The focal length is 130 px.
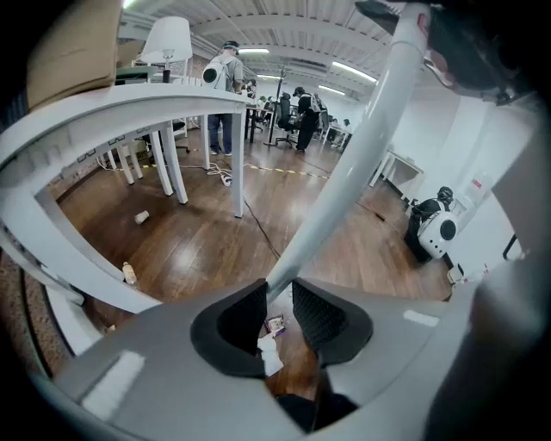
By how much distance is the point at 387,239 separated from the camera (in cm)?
108.9

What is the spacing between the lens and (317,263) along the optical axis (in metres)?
0.793

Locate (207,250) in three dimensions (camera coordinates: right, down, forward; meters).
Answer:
(-0.415, 0.208, 0.726)

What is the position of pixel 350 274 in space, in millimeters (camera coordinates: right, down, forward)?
(504, 394, 764)

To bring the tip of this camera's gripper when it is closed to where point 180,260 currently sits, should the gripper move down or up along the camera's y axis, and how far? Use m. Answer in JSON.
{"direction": "down", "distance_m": 0.206}

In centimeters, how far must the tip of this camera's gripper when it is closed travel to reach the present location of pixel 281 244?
76.7

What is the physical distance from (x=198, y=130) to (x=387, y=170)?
5.360 meters

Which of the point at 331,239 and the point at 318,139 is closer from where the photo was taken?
the point at 331,239

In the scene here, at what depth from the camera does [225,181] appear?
1260 mm

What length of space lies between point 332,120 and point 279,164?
4.612 meters

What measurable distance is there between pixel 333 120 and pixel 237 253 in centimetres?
607.3

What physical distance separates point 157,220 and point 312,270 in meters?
1.167

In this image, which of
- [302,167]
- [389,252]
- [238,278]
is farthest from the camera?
[302,167]

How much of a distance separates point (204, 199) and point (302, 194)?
976mm

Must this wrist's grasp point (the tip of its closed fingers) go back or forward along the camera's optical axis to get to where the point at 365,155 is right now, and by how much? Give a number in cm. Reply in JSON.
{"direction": "back", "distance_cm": 4.8}

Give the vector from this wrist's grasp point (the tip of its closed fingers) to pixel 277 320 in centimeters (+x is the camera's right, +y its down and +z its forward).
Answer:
(-0.1, 43.7, 40.1)

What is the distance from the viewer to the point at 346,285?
2.305 ft

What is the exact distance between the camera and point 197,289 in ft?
1.811

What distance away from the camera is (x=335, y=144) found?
4.598 m

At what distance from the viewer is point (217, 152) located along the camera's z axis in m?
1.877

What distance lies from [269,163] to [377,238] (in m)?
1.690

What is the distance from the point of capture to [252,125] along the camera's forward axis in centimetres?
244.3

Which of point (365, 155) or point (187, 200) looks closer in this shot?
point (365, 155)

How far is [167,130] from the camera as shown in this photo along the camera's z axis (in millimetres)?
567

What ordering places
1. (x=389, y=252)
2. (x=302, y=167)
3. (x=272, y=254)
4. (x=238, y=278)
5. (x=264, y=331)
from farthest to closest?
(x=302, y=167) → (x=389, y=252) → (x=272, y=254) → (x=238, y=278) → (x=264, y=331)

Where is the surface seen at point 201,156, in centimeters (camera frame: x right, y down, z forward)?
(-113.4, -90.5, 170.7)

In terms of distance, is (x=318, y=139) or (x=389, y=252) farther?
(x=318, y=139)
